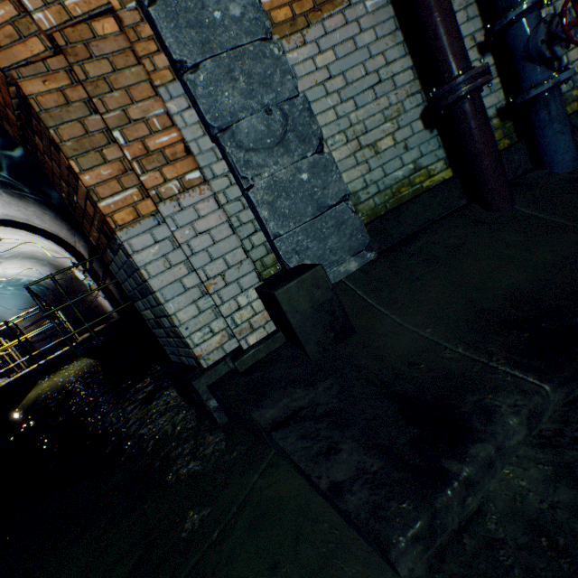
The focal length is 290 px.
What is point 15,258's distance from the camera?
36.4 ft

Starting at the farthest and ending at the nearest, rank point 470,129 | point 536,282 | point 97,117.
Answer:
point 470,129 → point 97,117 → point 536,282

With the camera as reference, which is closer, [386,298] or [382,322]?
[382,322]

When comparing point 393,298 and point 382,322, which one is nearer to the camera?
point 382,322

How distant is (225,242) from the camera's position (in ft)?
6.40

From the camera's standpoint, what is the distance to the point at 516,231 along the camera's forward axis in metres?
1.93

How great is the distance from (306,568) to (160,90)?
8.45 feet

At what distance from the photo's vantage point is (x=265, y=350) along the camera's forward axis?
196 centimetres

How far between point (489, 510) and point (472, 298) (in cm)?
106

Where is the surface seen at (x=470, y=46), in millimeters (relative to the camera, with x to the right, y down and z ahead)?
(1404, -1880, 2240)

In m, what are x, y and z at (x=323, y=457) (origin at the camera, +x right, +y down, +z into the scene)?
(0.14, 0.68, 1.17)

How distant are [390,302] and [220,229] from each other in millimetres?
1212

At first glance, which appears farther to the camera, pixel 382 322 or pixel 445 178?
pixel 445 178

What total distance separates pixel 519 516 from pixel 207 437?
5.80 ft

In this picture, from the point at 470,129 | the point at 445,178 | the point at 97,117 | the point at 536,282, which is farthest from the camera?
the point at 445,178

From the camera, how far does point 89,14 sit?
1.61 m

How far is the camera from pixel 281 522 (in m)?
1.19

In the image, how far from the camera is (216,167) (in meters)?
2.01

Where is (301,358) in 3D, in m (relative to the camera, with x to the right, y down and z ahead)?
(0.07, 0.41, 1.72)

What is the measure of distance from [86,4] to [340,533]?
2821 mm

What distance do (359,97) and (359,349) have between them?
1908 mm

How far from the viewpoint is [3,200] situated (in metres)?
6.27

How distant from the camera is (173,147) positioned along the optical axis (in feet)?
5.96
